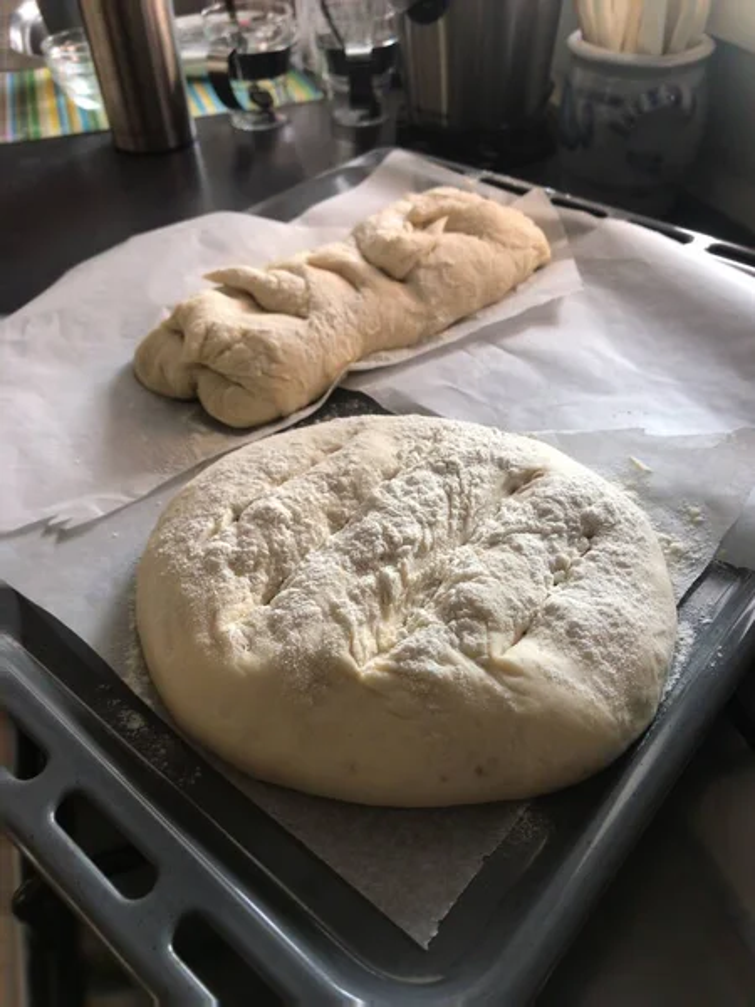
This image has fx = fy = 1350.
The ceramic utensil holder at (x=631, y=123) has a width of 119mm.
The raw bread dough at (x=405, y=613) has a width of 202mm.
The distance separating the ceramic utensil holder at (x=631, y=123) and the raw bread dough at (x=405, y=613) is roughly 509mm.
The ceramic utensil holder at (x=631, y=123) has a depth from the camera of 1037mm.
